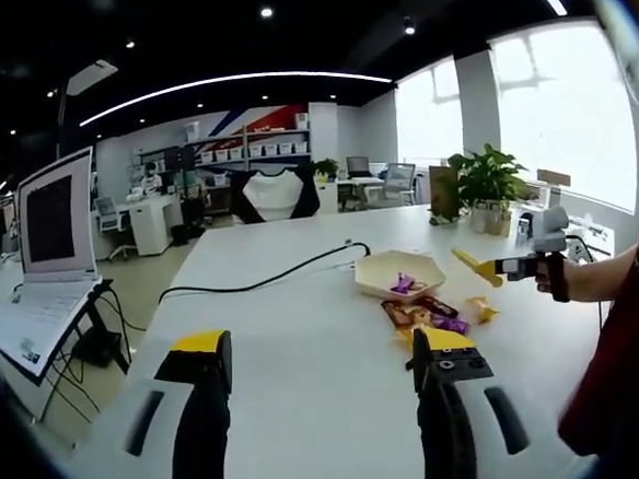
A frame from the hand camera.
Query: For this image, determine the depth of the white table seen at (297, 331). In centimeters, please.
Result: 36.5 centimeters
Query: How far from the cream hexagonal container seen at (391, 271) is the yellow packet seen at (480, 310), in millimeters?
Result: 238 millimeters
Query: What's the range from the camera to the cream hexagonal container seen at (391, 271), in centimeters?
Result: 53.4 centimeters
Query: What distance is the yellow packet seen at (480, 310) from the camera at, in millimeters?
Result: 347 millimeters
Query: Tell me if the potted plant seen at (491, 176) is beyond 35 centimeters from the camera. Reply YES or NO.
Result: YES
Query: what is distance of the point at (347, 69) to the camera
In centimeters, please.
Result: 323.2 centimeters
